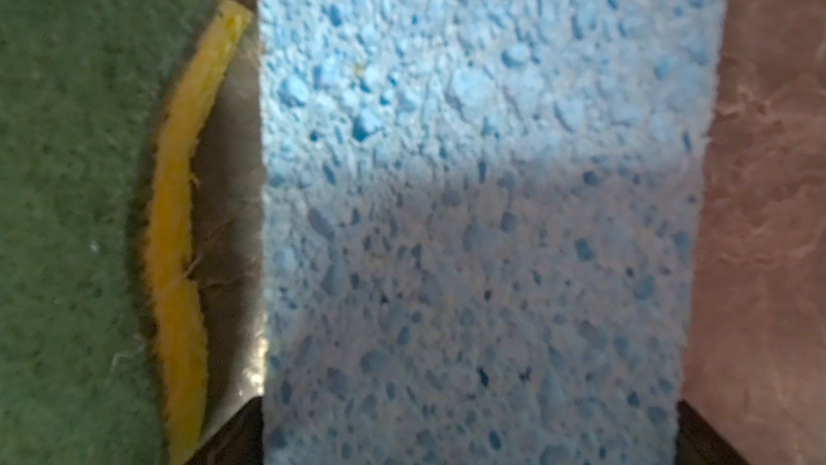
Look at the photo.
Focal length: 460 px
If the photo were mistakenly rotated 180 degrees and then flipped left-to-right, which side of centre would the green sponge at (3, 45) be on, left or right?
=> Left.
To tow the green sponge at (3, 45) toward the nearer side edge of the picture, do you pull it left?
=> Yes.
